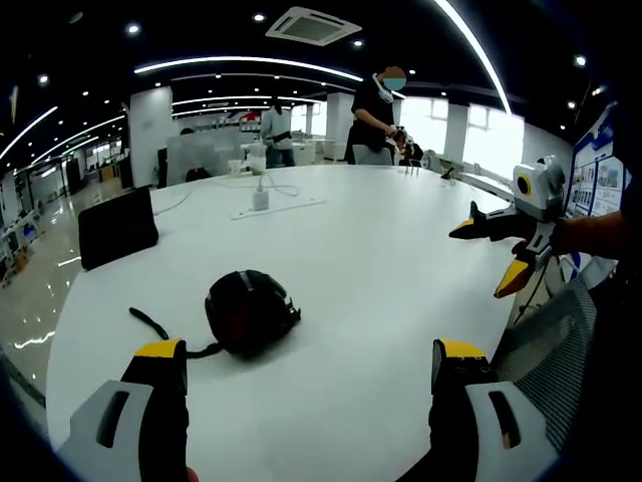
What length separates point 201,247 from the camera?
403 millimetres

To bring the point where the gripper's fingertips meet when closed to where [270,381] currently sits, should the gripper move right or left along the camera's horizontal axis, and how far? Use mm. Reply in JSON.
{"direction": "left", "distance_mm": 51}

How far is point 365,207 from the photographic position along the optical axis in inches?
25.75

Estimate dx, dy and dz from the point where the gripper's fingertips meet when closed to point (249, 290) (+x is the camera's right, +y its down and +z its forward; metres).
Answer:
(-0.065, -0.015, 0.072)

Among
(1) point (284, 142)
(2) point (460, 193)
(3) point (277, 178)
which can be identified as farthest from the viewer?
(1) point (284, 142)

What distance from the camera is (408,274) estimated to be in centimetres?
35.7

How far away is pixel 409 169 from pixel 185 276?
1.830 metres

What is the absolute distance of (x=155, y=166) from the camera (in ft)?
12.205

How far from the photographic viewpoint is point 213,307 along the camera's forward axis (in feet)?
0.587

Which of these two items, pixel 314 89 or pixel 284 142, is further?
pixel 314 89

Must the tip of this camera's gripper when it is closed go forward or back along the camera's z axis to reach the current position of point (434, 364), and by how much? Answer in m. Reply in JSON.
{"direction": "back", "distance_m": 0.031}

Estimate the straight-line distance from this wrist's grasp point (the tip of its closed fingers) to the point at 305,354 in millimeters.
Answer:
126

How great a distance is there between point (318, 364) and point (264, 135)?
333.7cm

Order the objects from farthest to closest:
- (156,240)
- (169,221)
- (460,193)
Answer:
1. (460,193)
2. (169,221)
3. (156,240)

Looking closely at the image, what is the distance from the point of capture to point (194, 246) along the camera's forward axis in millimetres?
404

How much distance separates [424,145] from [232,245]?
19.843 ft

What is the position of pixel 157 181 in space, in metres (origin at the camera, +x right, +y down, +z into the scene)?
(-3.626, -1.461, 3.754)

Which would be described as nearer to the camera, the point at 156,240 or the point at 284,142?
the point at 156,240

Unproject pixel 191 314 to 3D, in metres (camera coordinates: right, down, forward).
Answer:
(-0.175, 0.100, 0.251)

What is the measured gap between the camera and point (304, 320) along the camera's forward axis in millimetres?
265

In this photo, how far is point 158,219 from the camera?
0.521 metres

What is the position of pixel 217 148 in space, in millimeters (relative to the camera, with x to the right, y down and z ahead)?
(-562, -555, 1038)

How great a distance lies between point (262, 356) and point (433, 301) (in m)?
0.269

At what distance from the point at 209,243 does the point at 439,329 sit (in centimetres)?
45.9

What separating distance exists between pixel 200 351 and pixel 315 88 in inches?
285.81

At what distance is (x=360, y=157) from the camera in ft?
4.936

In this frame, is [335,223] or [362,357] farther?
[335,223]
